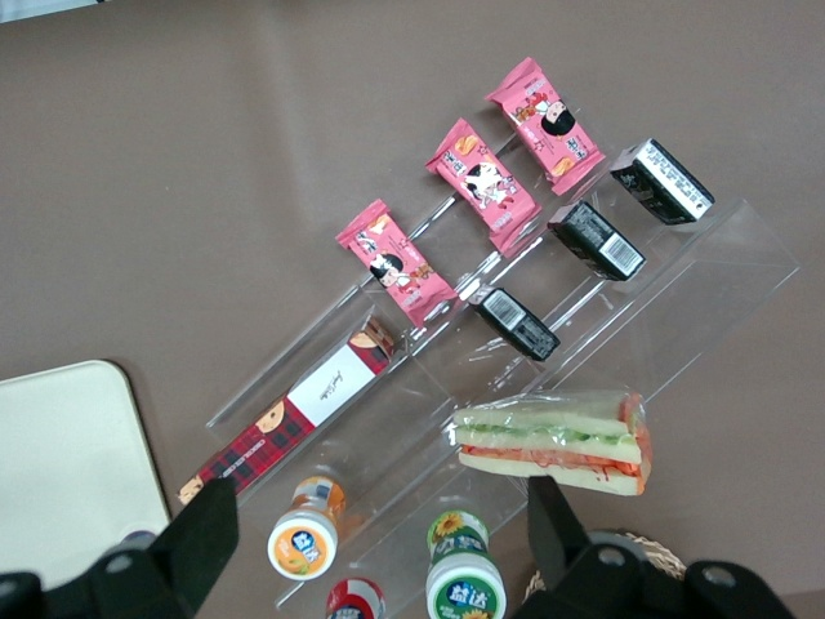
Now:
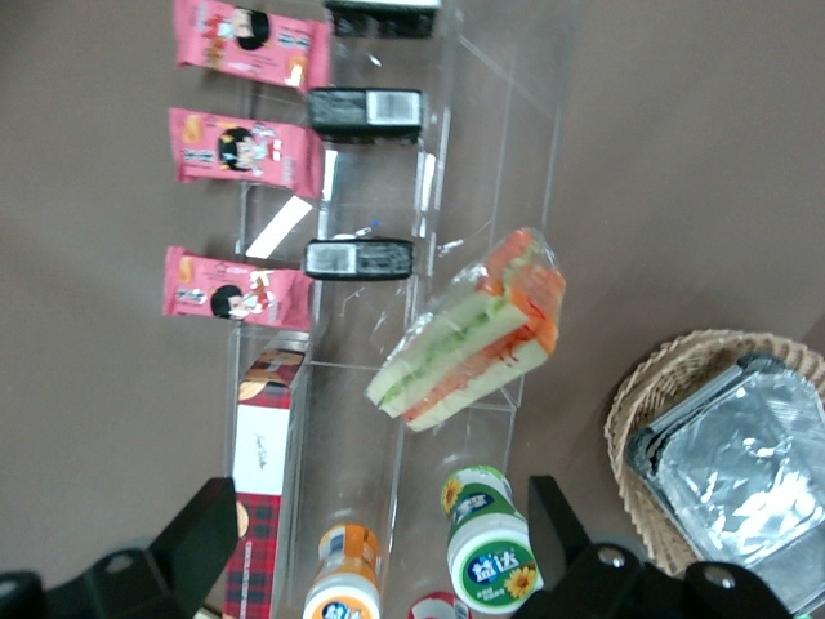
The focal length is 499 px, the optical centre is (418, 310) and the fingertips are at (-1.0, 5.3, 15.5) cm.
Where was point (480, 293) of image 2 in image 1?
[622, 424]
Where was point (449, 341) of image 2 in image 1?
[568, 432]
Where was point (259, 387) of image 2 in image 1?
[370, 344]
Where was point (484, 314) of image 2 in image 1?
[615, 437]
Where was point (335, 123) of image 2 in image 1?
[580, 233]
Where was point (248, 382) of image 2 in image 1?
[365, 334]
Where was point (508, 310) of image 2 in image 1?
[632, 448]
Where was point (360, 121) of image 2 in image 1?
[595, 245]
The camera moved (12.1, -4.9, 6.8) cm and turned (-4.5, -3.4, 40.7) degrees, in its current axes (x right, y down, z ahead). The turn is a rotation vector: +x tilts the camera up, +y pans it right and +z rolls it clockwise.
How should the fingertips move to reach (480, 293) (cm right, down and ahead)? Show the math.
Match in image 1: (622, 424)
Lens distortion: small
Without the rotation = (622, 424) rotated by (4.5, 3.4, -40.7) degrees = (667, 215)
Shift in x = 667 - 480 = 187 px
Pixels from centre = 667 - 418 = 249 px
Depth = (focal length · move right - pixels from centre · move ahead) / shift = (499 · 12.1 - 249 · 6.8) / 187 = (6037.9 - 1693.2) / 187 = 4344.7 / 187 = 23.2 cm
Right of the camera = (x - centre x) · depth / focal length = (480 - 418) · 23.2 / 499 = 2.9 cm
Down from the camera = (y - centre y) · depth / focal length = (293 - 310) · 23.2 / 499 = -0.8 cm
Offset = (right, down, depth) - fingertips = (2.9, -0.8, 23.2) - (-1.0, 5.3, 15.5) = (3.9, -6.1, 7.7) cm
Would the fingertips close on that exact spot? no
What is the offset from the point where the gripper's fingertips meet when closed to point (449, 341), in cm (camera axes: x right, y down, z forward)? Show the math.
Match in image 1: (568, 432)
Lens distortion: small
Without the rotation = (568, 432) rotated by (4.5, 3.4, -40.7) degrees = (628, 258)
Shift in x = 628 - 449 = 179 px
Pixels from centre = 628 - 418 = 210 px
Depth = (focal length · move right - pixels from centre · move ahead) / shift = (499 · 12.1 - 210 · 6.8) / 179 = (6037.9 - 1428) / 179 = 4609.9 / 179 = 25.8 cm
Right of the camera = (x - centre x) · depth / focal length = (449 - 418) · 25.8 / 499 = 1.6 cm
Down from the camera = (y - centre y) · depth / focal length = (341 - 310) · 25.8 / 499 = 1.6 cm
Offset = (right, down, depth) - fingertips = (1.6, 1.6, 25.8) - (-1.0, 5.3, 15.5) = (2.6, -3.7, 10.3) cm
Would the fingertips close on that exact spot? no
